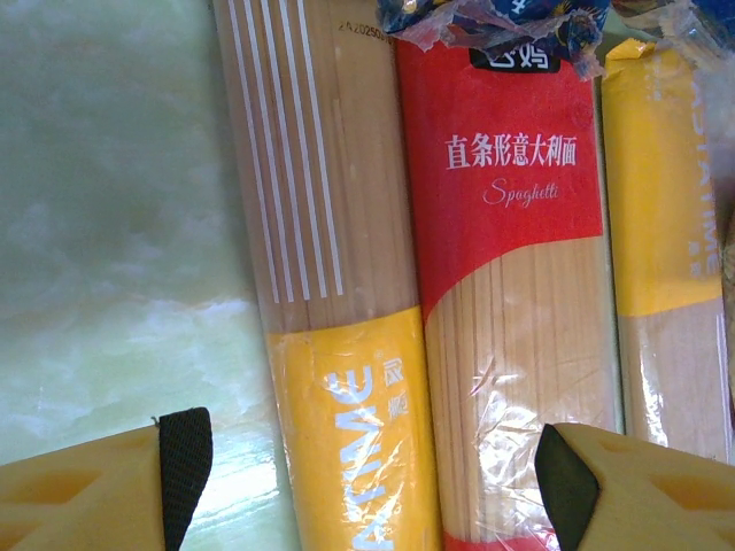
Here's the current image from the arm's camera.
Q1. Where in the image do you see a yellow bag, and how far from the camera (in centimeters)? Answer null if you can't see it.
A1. (345,344), 15.6 cm

